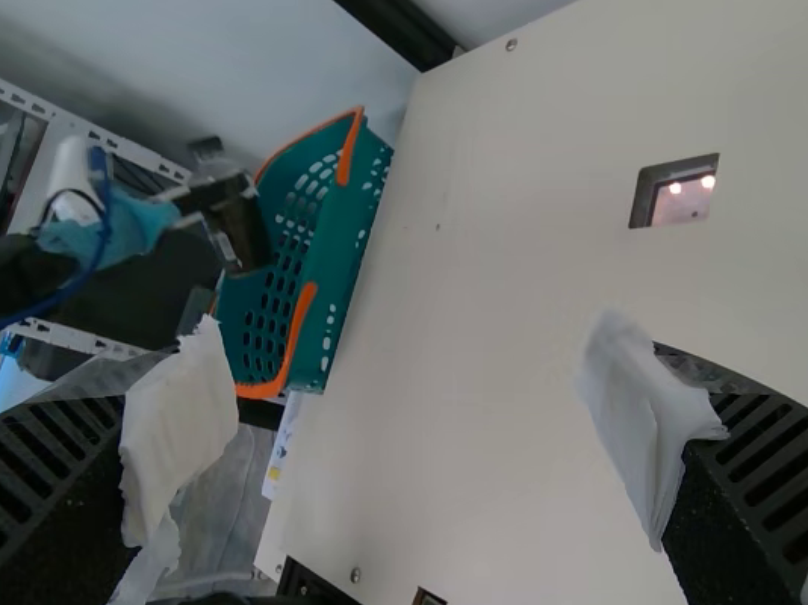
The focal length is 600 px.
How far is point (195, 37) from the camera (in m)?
0.891
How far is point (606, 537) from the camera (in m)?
0.394
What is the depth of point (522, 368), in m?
0.487
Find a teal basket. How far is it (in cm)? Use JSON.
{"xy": [280, 312], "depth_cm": 90.6}
